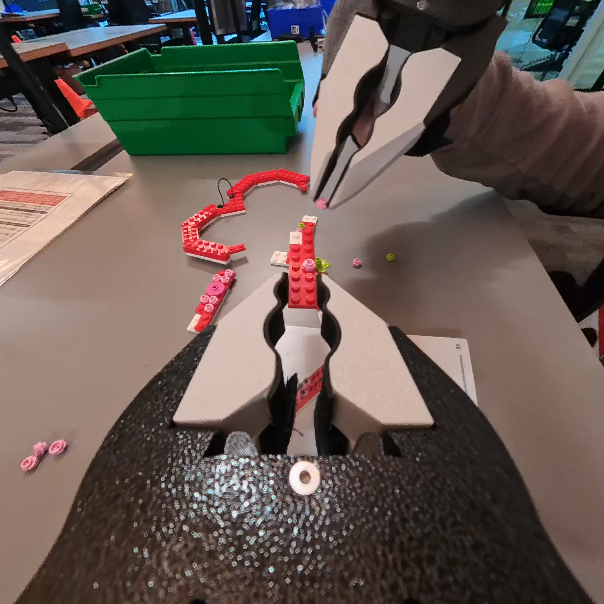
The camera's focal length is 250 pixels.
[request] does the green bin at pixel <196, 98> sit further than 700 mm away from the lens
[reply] No
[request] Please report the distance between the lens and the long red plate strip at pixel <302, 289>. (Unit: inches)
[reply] Around 5.6 in.
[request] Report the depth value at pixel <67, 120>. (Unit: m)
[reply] Roughly 1.802 m from the viewpoint.
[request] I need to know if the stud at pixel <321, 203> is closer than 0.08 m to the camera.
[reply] No
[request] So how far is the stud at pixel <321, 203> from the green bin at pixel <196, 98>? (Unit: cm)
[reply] Looks like 33.3 cm.
